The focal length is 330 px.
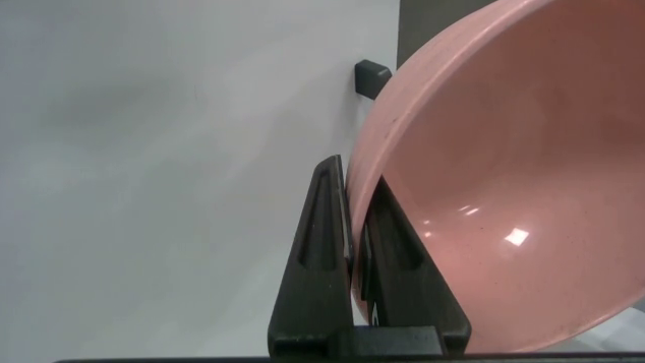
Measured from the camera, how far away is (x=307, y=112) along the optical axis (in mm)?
219

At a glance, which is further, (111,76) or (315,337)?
(111,76)

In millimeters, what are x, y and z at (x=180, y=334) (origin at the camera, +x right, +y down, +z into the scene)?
(-100, 107, 229)

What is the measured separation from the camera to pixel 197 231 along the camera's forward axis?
0.199 metres

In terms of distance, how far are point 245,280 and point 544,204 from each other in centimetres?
20.2

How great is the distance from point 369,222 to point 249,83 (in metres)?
0.121

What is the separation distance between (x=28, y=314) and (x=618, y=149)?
272 millimetres

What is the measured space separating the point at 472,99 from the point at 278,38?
0.104 metres

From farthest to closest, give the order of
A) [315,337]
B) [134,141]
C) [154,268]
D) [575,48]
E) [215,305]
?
1. [215,305]
2. [154,268]
3. [134,141]
4. [575,48]
5. [315,337]

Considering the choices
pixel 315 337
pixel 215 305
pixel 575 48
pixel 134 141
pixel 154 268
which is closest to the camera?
pixel 315 337

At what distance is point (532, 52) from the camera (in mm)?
122

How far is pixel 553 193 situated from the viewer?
15.6 cm

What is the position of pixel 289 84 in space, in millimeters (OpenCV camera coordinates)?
(-20, -57, 198)

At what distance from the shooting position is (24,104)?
115 millimetres

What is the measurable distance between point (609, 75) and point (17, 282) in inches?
10.05

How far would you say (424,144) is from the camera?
0.143 meters

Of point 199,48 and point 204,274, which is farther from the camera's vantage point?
point 204,274

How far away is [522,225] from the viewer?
0.524 ft

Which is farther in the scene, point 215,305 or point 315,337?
point 215,305

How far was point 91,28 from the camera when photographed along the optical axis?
11.9cm

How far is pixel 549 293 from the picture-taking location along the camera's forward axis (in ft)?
0.487

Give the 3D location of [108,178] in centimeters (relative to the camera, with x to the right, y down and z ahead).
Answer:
(-9.7, -0.1, 14.7)

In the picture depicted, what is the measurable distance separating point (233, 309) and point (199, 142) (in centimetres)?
15.1
